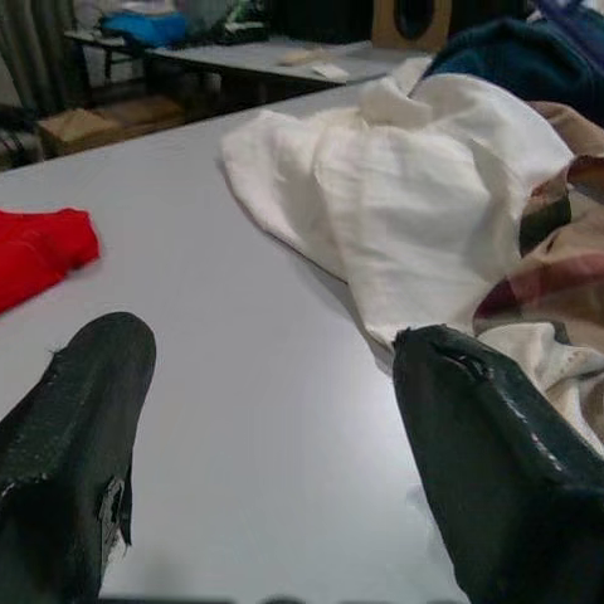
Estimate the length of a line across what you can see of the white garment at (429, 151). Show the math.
Physical size ≈ 18.3 cm
Endpoints: (319, 263), (495, 85)
Size in pixels = √((495 - 319)² + (263 - 85)²) = 250 px
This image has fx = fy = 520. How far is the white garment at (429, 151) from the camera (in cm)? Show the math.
Distance from the camera = focal length · physical size / size in pixels = 520 · 18.3 / 250 = 38.1 cm
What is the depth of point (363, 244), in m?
0.38
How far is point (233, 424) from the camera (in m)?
0.29
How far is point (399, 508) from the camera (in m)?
0.24
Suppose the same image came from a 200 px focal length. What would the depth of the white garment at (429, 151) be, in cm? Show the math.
Distance from the camera = focal length · physical size / size in pixels = 200 · 18.3 / 250 = 14.6 cm
